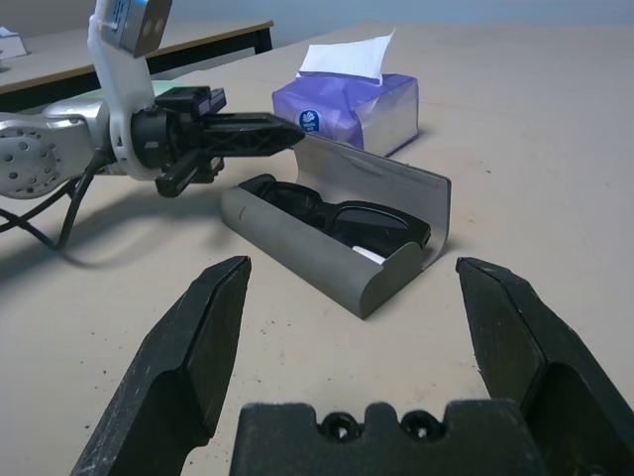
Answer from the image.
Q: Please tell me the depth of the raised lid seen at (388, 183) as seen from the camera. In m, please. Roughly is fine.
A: 0.26 metres
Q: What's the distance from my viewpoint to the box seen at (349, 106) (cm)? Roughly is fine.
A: 35 centimetres
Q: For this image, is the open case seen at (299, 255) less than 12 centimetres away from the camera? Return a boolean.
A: false
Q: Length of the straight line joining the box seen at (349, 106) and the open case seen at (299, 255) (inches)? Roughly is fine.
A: 7 inches
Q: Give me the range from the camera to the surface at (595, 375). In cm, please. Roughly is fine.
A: 7 centimetres
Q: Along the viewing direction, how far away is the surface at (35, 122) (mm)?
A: 264 millimetres
